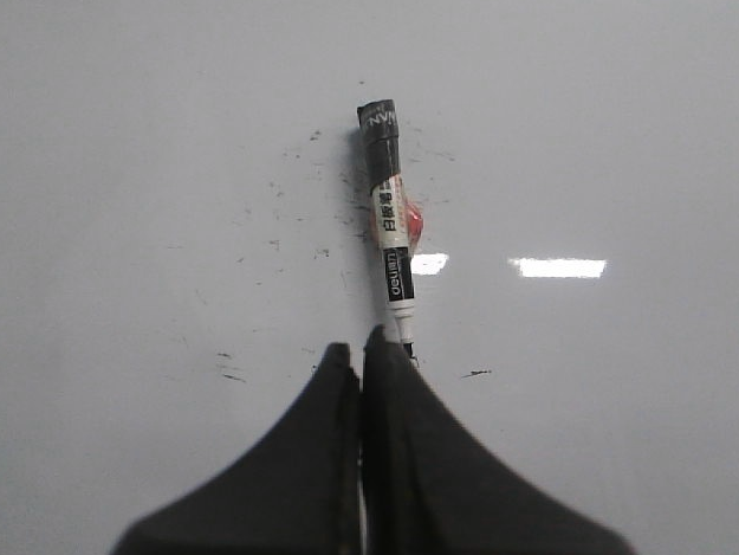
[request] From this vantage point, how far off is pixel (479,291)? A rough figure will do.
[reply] 33 centimeters
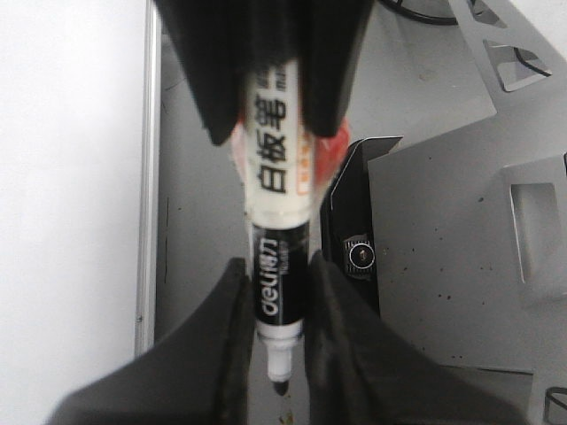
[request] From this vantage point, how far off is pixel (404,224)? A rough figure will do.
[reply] 72 centimeters
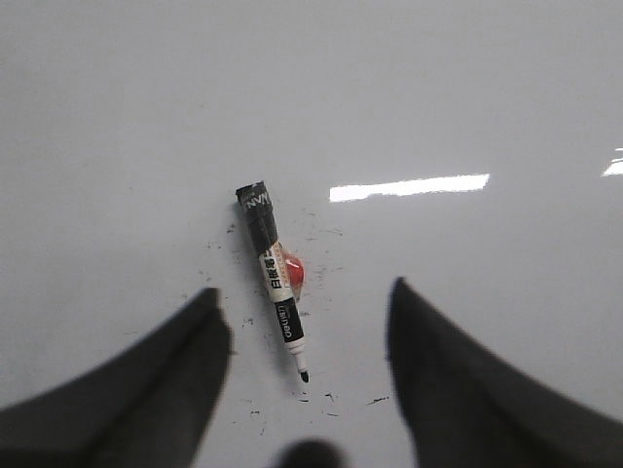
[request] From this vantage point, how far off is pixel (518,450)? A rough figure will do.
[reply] 6 centimeters
